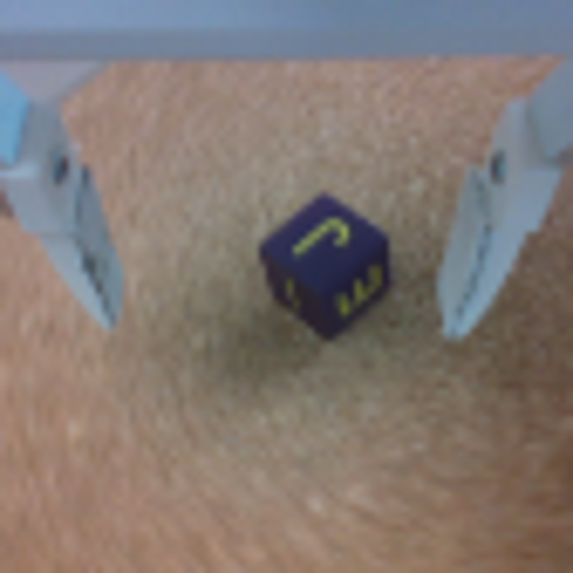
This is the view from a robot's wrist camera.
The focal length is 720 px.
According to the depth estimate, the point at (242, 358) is 28.4 cm from the camera.
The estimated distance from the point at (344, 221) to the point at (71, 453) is 13.4 cm.
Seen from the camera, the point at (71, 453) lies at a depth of 27.1 cm.
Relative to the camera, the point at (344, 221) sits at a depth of 26.8 cm.
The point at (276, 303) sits 29.6 cm from the camera.
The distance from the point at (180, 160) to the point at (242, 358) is 12.0 cm.
